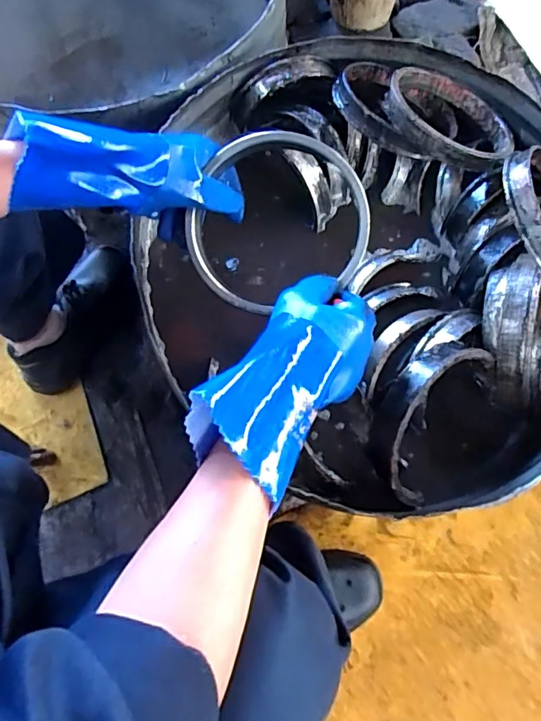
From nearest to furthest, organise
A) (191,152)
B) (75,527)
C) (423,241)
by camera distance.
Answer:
1. (191,152)
2. (423,241)
3. (75,527)

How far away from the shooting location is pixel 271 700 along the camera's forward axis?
338 mm

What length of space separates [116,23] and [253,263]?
0.669m

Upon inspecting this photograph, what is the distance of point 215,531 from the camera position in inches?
13.41

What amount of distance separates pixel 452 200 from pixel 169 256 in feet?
1.320

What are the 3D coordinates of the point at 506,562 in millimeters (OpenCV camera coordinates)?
(365, 292, 841)

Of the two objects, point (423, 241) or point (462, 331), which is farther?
point (423, 241)

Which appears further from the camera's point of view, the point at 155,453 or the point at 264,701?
the point at 155,453

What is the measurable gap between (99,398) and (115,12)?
0.747 m

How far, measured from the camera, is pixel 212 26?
0.877 m

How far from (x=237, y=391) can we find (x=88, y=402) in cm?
61.8

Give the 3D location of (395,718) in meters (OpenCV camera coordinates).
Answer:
(0.176, 0.471, 0.805)

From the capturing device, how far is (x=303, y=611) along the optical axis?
37.3cm

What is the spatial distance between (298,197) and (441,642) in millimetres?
678

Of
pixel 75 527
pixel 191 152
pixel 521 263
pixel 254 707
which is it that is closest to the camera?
pixel 254 707

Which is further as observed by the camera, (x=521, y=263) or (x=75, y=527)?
(x=75, y=527)

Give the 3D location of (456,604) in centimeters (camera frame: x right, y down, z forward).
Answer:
(28.1, 34.6, 83.5)

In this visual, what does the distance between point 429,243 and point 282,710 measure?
20.06 inches

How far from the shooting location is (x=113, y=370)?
2.861 feet

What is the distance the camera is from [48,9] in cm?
89.8

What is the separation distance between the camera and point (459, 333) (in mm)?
585

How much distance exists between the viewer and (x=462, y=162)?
583 millimetres

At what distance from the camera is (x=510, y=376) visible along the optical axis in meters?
0.553
